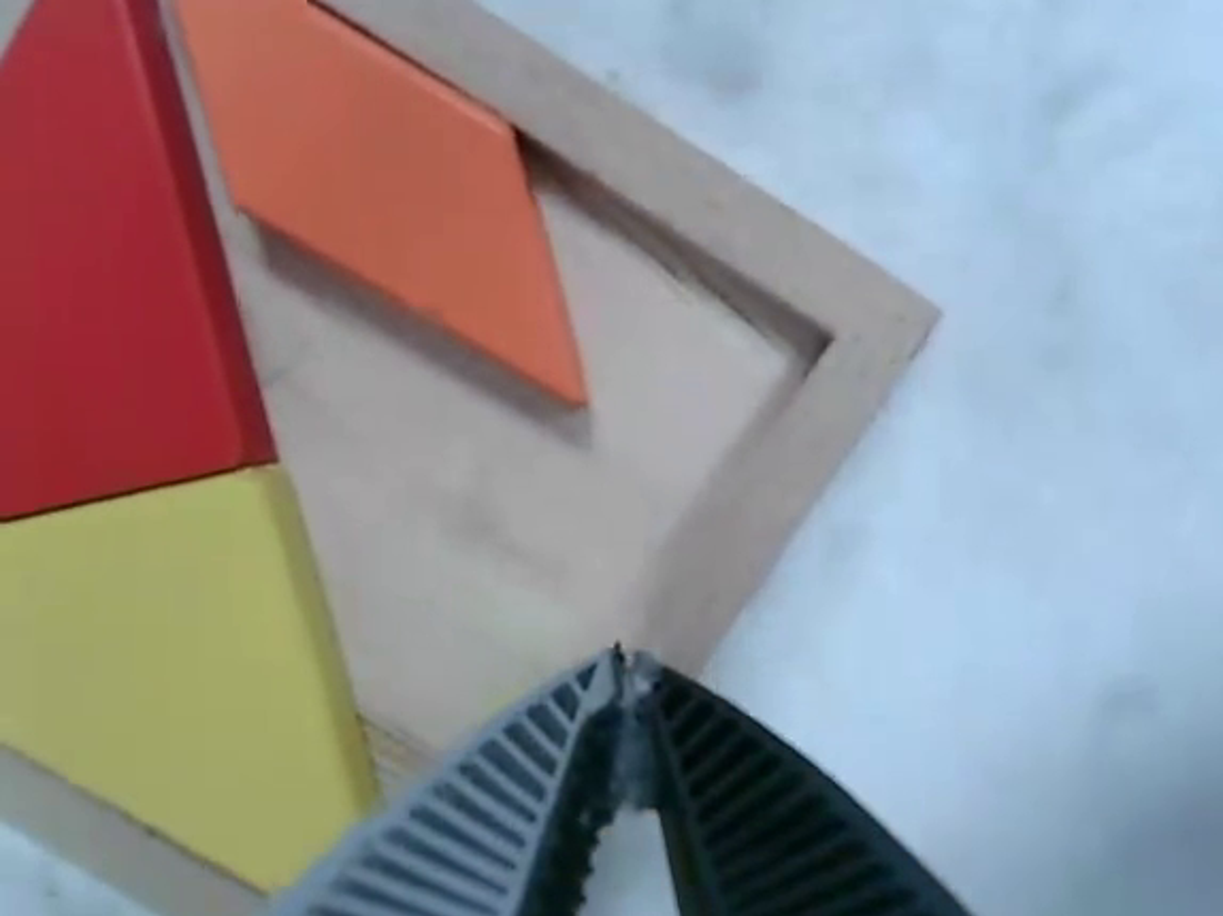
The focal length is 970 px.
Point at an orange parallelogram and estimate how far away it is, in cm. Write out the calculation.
Pixel: (393, 184)
Edges: (339, 270), (451, 87)
Apparent size = √((451 − 339)² + (270 − 87)²) = 215 px
Physical size ≈ 2.5 cm
Depth = focal length × physical size ÷ apparent size = 970 × 2.5 ÷ 215 = 11.3 cm
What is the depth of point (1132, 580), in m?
0.121
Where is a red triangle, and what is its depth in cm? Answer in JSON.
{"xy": [107, 256], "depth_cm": 11.3}
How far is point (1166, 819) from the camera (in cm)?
12.6
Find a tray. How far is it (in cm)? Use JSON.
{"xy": [842, 375], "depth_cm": 11.5}
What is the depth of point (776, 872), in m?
0.093
